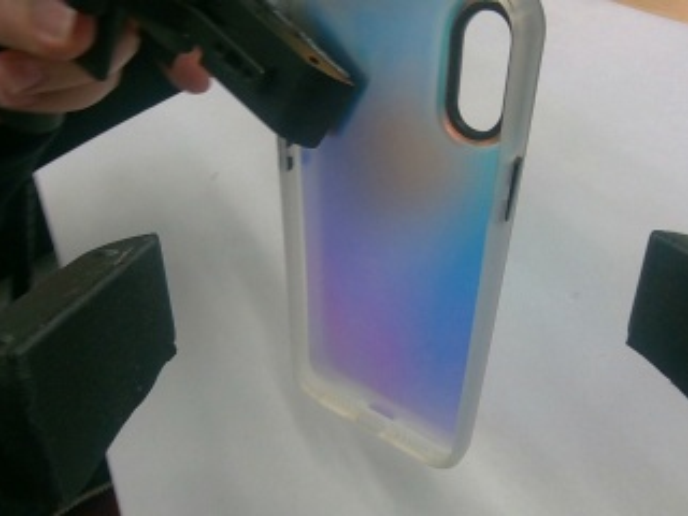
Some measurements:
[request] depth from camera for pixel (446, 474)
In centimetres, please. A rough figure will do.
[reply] 20 centimetres
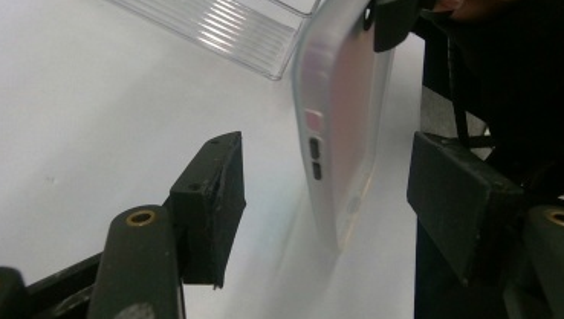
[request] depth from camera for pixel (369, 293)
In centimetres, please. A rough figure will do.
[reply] 23 centimetres
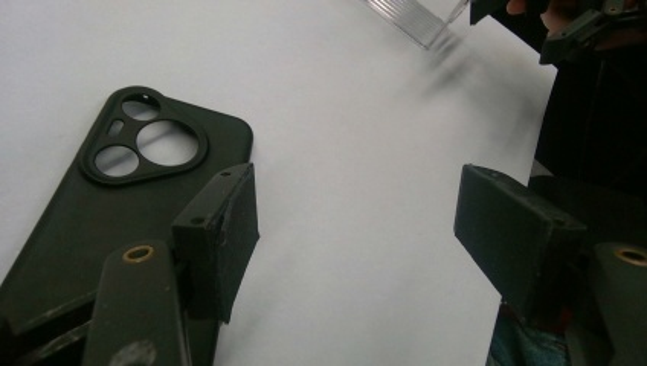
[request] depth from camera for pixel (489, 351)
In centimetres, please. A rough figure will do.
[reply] 21 centimetres
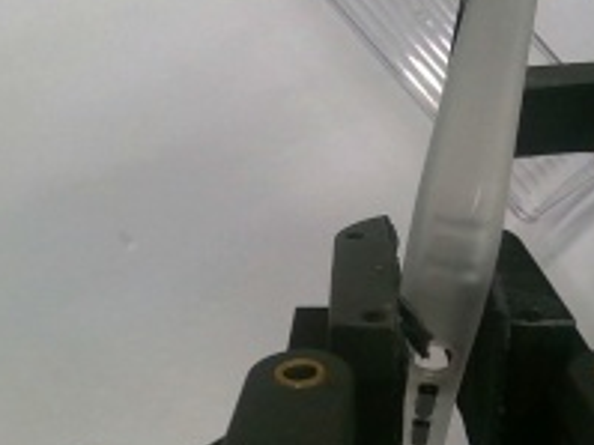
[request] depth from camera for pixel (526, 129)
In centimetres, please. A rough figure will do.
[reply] 17 centimetres
